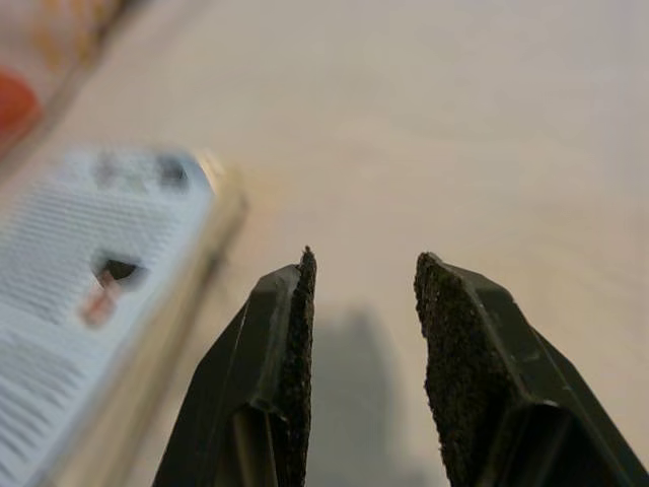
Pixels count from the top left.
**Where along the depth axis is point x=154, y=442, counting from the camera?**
About 16.7cm

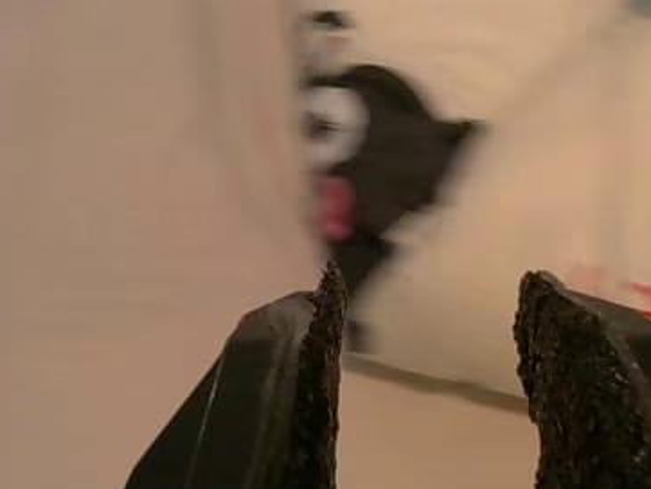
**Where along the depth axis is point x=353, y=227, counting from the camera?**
About 40.2cm

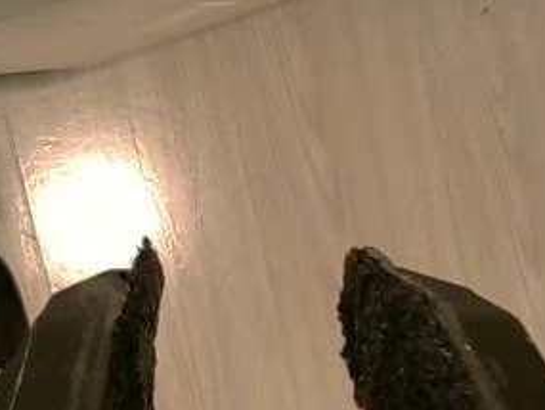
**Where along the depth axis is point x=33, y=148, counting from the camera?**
About 62.0cm

